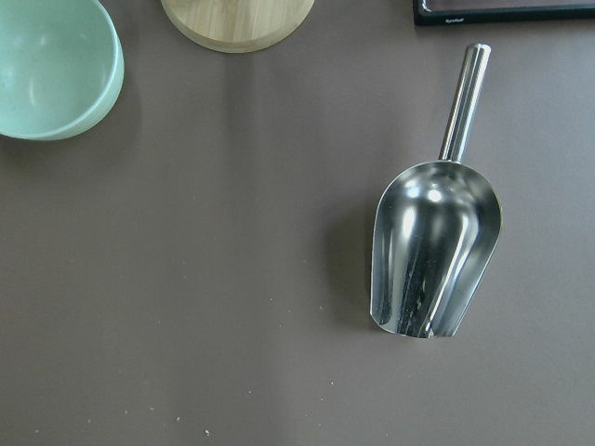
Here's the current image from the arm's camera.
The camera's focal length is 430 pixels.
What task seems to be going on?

Unclear; perhaps scooping something

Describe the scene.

A shiny metal scoop lies on a plain grey-brown surface, toward the right. A pale green bowl sits at the top left, with a round wooden item beside it at the top edge. Part of a black-edged object shows at the top right.

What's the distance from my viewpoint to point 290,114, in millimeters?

388mm

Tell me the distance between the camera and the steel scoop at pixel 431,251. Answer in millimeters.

353mm

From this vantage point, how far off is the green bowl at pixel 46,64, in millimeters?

388mm

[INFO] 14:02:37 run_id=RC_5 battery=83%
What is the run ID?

RC_5

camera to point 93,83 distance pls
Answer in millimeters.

388mm

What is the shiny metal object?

It is a metal scoop with a straight handle.

